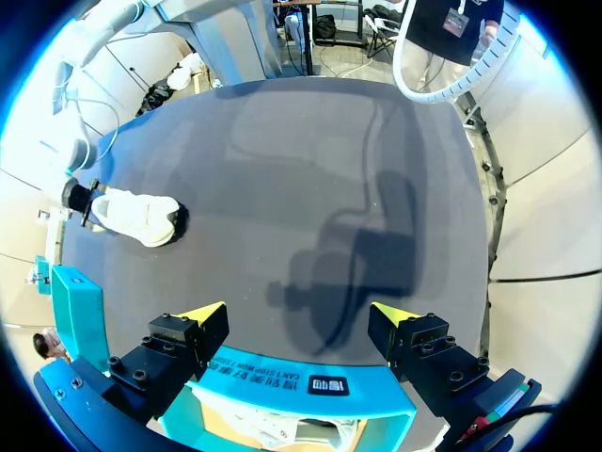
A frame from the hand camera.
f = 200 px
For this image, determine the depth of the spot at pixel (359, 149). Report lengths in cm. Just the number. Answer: 35.3
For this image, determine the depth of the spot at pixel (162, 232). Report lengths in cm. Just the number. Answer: 32.5
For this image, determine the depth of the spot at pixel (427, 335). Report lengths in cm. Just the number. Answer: 6.2
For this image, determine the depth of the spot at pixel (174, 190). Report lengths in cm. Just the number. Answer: 38.4
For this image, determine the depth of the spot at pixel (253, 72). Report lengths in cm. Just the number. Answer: 66.7
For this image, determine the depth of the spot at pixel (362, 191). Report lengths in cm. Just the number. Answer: 33.6
